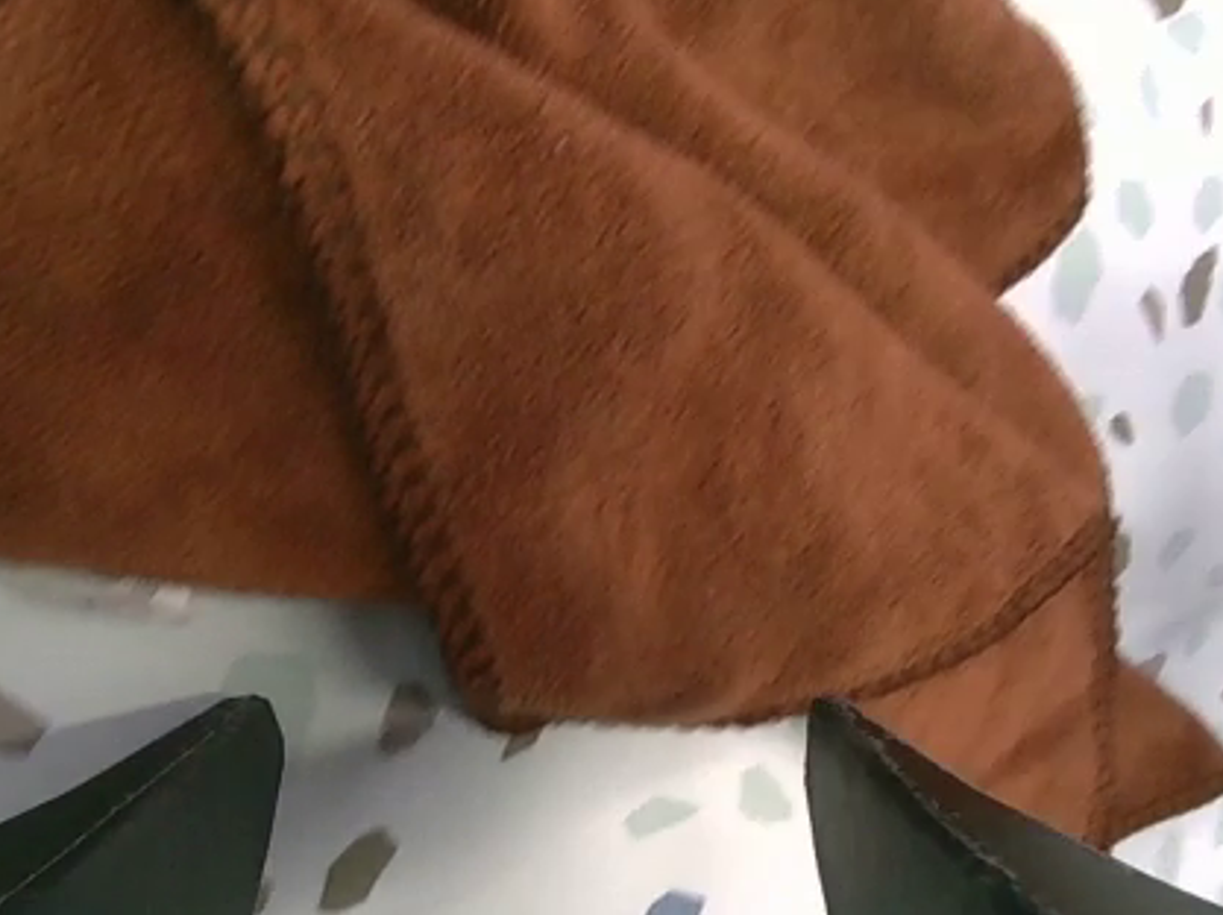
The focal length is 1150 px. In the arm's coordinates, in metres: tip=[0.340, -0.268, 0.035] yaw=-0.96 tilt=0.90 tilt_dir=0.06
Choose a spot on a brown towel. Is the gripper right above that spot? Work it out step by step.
Brown towel: at (500, 227)
Going straight down, the gripper lands at: (527, 722)
Gap right in the image ≈ -0.014 m
Gap up in the image ≈ 0.060 m
Image right, in the arm's axes = (cos(yaw), sin(yaw)) = (cos(-0.96), sin(-0.96)) = (0.574, -0.819)
Image up, in the arm's axes = (-sin(yaw), cos(yaw)) = (0.819, 0.574)
Move = gap right * image right + gap up * image up = -0.014 * (0.574, -0.819) + 0.060 * (0.819, 0.574) = (0.041, 0.046) m
Target = tip + move = (0.340, -0.268) + (0.041, 0.046) = (0.381, -0.222) m
Distance to move = sqrt(0.041^2 + 0.046^2) = 0.062 m
Lined up (within 0.02 m)? 0.062 >= 0.02, so no
